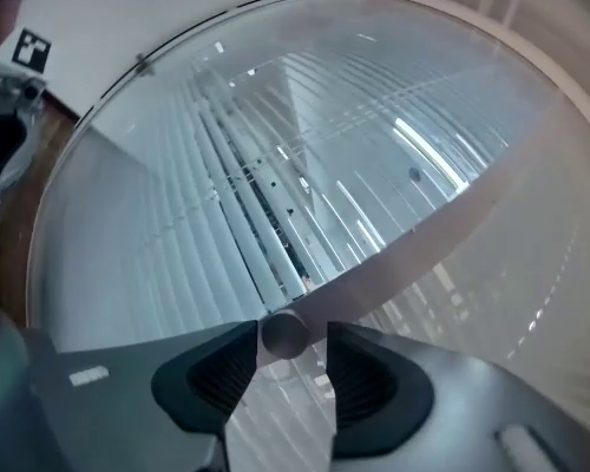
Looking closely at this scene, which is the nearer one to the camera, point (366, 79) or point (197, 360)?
point (197, 360)

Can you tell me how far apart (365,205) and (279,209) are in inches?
3.26

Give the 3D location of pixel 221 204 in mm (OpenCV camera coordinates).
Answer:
(-82, -35, 188)

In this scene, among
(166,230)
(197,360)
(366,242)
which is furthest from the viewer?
(166,230)

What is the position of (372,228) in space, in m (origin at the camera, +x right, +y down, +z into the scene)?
(0.069, -0.007, 0.152)

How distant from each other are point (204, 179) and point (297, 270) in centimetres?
16.3

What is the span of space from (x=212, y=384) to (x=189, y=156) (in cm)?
27.6

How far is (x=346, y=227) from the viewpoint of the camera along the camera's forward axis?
0.158 m

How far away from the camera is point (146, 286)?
17.4 centimetres

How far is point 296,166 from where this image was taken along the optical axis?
18.6 centimetres

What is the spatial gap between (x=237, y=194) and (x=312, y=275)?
0.118 metres

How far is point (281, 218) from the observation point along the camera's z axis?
0.561 feet

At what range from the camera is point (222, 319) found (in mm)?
146

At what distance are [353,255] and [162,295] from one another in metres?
0.204

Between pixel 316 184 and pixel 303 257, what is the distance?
75 mm

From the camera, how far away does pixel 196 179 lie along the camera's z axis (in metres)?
0.210

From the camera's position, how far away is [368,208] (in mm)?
158

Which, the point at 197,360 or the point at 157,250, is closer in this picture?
the point at 197,360

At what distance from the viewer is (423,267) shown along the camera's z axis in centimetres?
11.9

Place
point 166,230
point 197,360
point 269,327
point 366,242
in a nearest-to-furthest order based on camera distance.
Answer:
point 197,360 < point 269,327 < point 366,242 < point 166,230

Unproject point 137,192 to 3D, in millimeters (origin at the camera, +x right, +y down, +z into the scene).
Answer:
(-257, -71, 231)

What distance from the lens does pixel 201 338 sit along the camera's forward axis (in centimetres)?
6.5

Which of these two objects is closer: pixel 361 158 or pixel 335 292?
pixel 335 292
